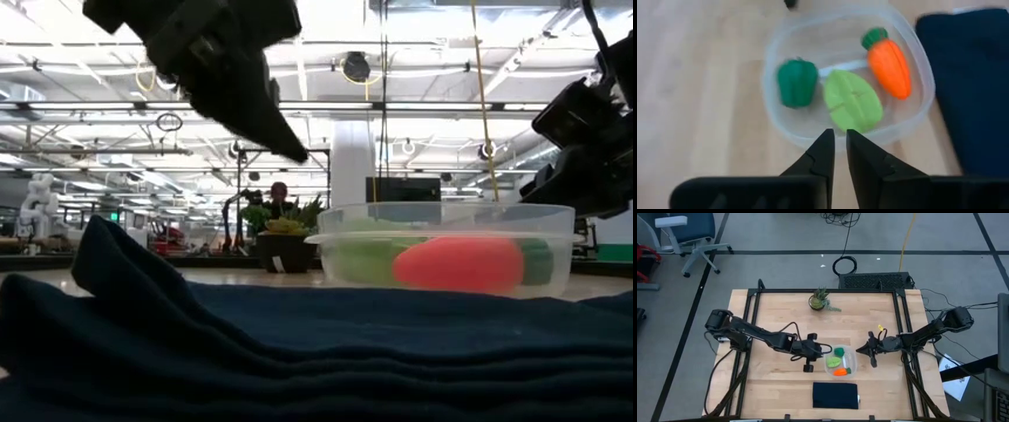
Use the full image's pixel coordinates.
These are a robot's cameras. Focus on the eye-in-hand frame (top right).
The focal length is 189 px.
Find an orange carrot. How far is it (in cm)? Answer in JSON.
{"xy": [889, 64], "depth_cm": 19.8}
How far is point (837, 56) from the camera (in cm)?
25.6
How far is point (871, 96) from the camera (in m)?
0.185
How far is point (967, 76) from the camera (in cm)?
21.5
